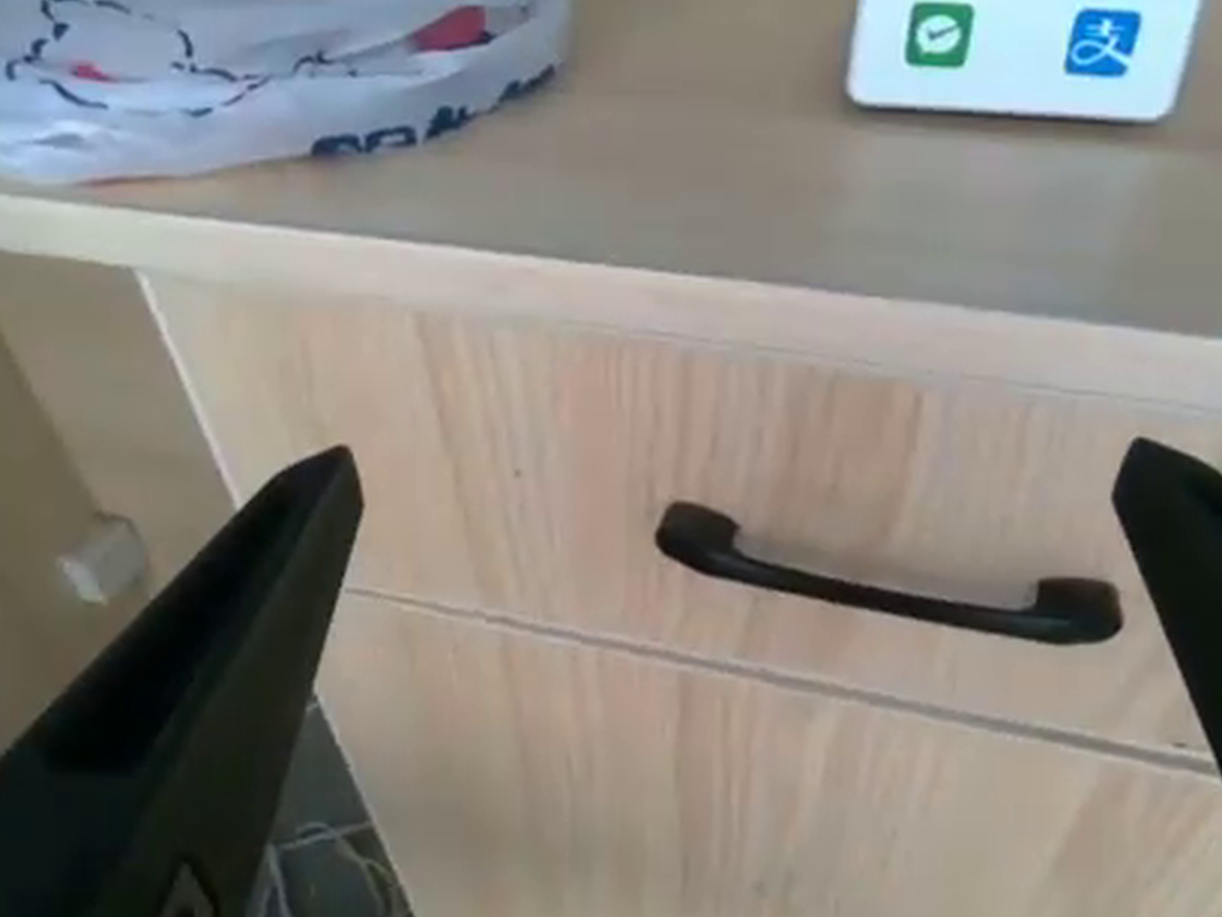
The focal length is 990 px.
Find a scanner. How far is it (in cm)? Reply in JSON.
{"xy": [1031, 37], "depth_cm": 28.3}
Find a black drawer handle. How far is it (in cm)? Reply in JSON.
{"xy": [885, 588], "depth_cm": 30.1}
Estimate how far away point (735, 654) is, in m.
0.344
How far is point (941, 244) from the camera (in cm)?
25.5
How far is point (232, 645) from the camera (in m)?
0.087
